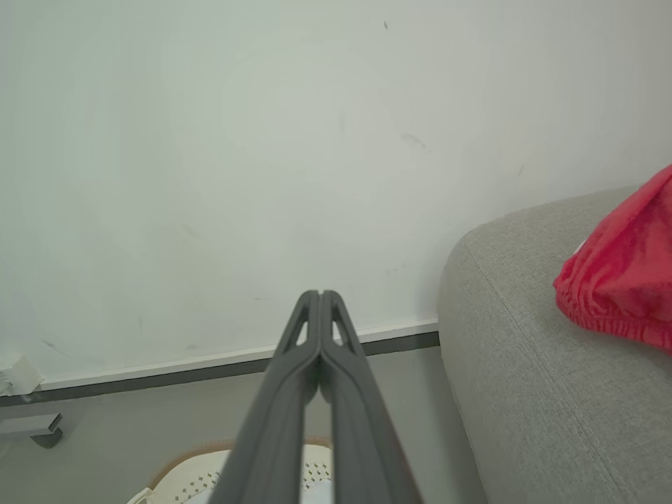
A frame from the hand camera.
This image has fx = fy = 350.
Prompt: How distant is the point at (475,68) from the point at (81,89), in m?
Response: My estimate is 0.603 meters.

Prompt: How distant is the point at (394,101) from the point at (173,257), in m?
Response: My estimate is 0.492 meters.

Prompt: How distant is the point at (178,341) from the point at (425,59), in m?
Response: My estimate is 0.736 meters.

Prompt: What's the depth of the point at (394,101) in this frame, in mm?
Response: That's 533 millimeters.

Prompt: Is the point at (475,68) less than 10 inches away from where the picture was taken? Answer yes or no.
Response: no

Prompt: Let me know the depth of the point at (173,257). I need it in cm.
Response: Close to 66.1 centimeters.

